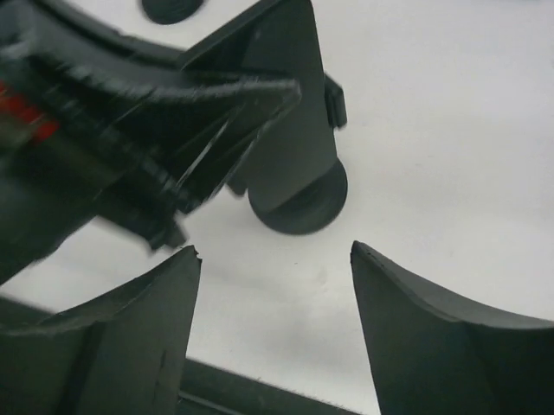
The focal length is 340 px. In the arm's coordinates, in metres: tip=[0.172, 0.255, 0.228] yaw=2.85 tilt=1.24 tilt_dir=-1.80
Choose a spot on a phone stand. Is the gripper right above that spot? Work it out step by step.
Phone stand: at (303, 203)
Going straight down, the gripper lands at: (317, 300)
Error right in the image ≈ -0.009 m
Error up in the image ≈ 0.100 m
Image right, in the arm's axes = (cos(yaw), sin(yaw)) = (cos(2.85), sin(2.85)) = (-0.958, 0.287)
Image up, in the arm's axes = (-sin(yaw), cos(yaw)) = (-0.287, -0.958)
Move = error right × image right + error up × image up = -0.009 × (-0.958, 0.287) + 0.100 × (-0.287, -0.958) = (-0.020, -0.098) m
Goal = tip + move = (0.172, 0.255) + (-0.020, -0.098) = (0.152, 0.157) m
Length of the move = √((-0.020)² + (-0.098)²) = 0.100 m
Lined up (within 0.02 m)? 0.100 ≥ 0.02, so no
